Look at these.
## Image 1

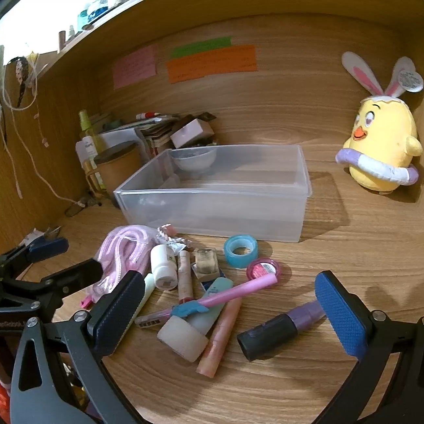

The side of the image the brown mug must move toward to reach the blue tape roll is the right.
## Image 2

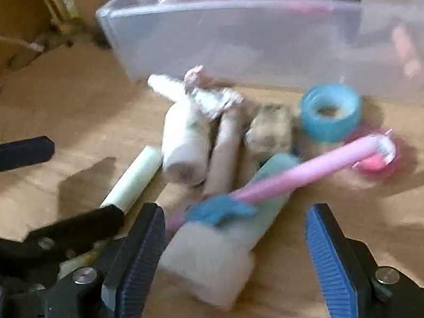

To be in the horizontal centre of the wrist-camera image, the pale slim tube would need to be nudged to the right.
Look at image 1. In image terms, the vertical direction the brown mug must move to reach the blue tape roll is down.
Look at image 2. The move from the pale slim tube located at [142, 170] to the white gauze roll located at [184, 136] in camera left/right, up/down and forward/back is 3 centimetres to the right, 2 centimetres up and 1 centimetre back.
